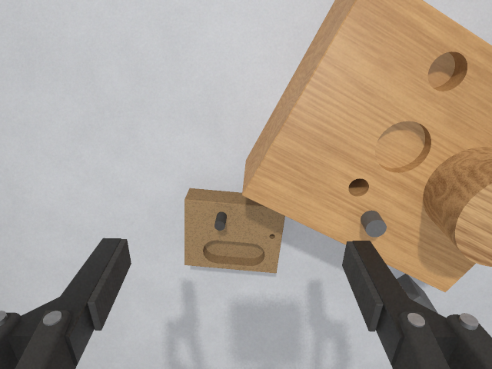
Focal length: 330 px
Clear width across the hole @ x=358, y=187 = 1.1 cm
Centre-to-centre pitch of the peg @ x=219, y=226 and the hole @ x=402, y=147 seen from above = 11.8 cm
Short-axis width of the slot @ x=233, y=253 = 2.1 cm
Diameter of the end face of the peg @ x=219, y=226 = 0.7 cm
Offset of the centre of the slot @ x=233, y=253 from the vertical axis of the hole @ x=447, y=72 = 16.8 cm
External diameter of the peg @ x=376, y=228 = 1.1 cm
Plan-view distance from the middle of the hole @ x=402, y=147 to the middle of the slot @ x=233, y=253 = 13.2 cm
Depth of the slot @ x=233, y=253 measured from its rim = 0.9 cm
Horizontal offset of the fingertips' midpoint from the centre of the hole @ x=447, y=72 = 11.3 cm
